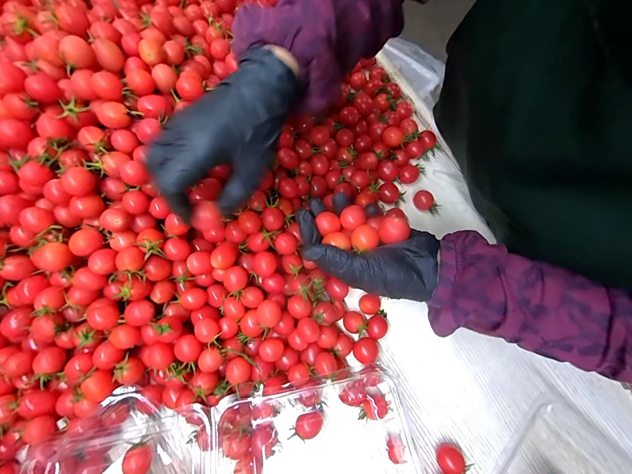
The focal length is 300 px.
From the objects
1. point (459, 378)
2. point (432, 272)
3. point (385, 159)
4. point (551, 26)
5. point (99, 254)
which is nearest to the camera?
point (551, 26)

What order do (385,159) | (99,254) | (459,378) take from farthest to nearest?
(385,159), (459,378), (99,254)

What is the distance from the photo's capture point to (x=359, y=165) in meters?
0.42

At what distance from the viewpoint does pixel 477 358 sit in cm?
37.4

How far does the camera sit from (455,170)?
446mm

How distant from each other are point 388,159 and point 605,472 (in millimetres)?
438

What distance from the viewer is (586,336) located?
0.765 feet

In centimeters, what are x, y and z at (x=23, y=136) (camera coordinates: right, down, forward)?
(-27.2, -9.4, 28.0)

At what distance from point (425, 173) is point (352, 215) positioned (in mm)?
216

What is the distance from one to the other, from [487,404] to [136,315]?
0.40m

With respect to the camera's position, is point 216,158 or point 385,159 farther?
point 385,159

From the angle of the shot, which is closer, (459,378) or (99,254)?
(99,254)

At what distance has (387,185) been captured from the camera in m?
0.41

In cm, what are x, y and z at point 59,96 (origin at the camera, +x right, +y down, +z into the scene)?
(-24.5, -13.4, 28.7)

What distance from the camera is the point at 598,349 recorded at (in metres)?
0.23

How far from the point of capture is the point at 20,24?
280mm

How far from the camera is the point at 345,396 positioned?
0.33 m

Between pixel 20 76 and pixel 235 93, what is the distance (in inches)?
8.43

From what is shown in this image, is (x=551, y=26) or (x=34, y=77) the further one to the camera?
(x=34, y=77)

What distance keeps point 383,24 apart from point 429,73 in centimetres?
88.4

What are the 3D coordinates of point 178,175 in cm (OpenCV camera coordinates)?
(-9.1, -4.1, 19.9)

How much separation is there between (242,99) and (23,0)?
459 millimetres

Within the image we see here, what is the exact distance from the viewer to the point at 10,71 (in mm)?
260
